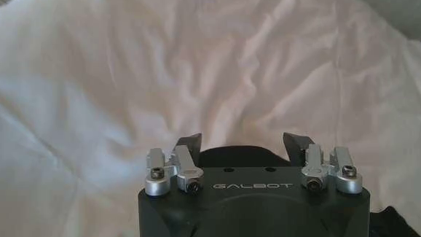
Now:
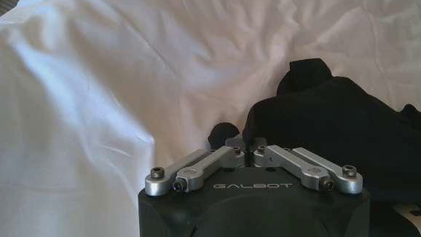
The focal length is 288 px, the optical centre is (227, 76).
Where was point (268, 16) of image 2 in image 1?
[221, 77]
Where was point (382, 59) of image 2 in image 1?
[344, 133]
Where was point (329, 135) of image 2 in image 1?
out of view
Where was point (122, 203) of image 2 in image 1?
out of view
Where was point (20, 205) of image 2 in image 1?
out of view
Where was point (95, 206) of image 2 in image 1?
out of view
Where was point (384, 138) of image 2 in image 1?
out of view
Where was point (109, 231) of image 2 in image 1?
out of view
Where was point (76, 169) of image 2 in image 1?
out of view
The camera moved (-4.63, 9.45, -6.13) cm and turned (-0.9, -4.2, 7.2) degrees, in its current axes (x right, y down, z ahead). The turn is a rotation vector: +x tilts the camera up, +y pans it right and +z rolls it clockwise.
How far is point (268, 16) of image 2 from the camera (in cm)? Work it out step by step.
Same point in image 1: (221, 77)
Lens distortion: small
Without the rotation = (221, 77) rotated by (0.9, 4.2, -7.2) degrees = (242, 72)
Shift in y = 72 - 16 = 56 px
Pixels from centre = 72 - 76 = -4 px
Depth = (focal length * move down - pixels from centre * move ahead) / shift = (288 * 9.45 - (-4) * (-6.13)) / 56 = (2721.6 - 24.52) / 56 = 2697.08 / 56 = 48.2 cm
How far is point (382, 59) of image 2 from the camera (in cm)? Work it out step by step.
Same point in image 1: (344, 133)
Lens distortion: small
Without the rotation = (344, 133) rotated by (0.9, 4.2, -7.2) degrees = (375, 113)
Shift in y = 113 - 59 = 54 px
Pixels from centre = 113 - 76 = 37 px
Depth = (focal length * move down - pixels from centre * move ahead) / shift = (288 * 9.45 - 37 * (-6.13)) / 54 = (2721.6 - (-226.81)) / 54 = 2948.41 / 54 = 54.6 cm
